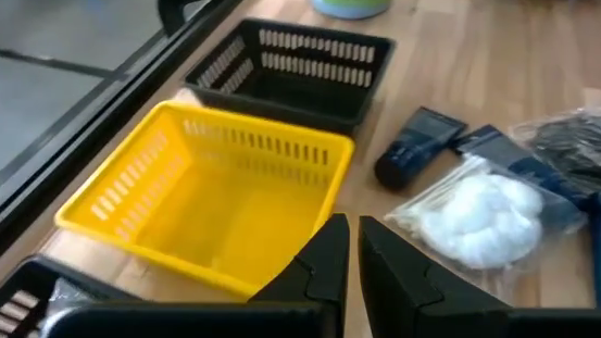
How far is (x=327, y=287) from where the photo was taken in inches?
2.49

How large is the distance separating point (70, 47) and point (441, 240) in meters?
2.558

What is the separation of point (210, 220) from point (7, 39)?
2.806 metres

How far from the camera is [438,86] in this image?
341mm

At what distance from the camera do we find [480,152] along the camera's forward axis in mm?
261

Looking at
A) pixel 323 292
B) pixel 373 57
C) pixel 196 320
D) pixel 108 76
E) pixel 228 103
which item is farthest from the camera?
pixel 108 76

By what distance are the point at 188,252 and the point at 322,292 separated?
20.9cm

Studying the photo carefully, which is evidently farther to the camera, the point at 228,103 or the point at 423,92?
the point at 423,92

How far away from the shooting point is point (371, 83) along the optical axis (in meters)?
0.332

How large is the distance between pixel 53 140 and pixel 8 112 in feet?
1.317

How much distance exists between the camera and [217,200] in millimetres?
276

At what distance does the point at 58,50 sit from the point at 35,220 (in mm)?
2364

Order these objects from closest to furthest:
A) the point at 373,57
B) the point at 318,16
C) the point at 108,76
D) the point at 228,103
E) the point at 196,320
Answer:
the point at 196,320
the point at 228,103
the point at 373,57
the point at 318,16
the point at 108,76

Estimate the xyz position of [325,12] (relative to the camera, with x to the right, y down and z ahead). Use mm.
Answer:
(32, -196, 442)

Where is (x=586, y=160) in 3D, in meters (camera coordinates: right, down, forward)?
(0.213, -0.007, 0.250)

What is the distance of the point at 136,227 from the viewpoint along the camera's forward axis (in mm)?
257

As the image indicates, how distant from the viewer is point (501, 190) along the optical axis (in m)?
0.226

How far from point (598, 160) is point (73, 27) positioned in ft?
9.240

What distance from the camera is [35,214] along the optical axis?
28.5 centimetres

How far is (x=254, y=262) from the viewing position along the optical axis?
24.0cm

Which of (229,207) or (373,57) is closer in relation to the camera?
(229,207)

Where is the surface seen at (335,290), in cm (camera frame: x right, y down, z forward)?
(0.6, 2.2, 6.3)
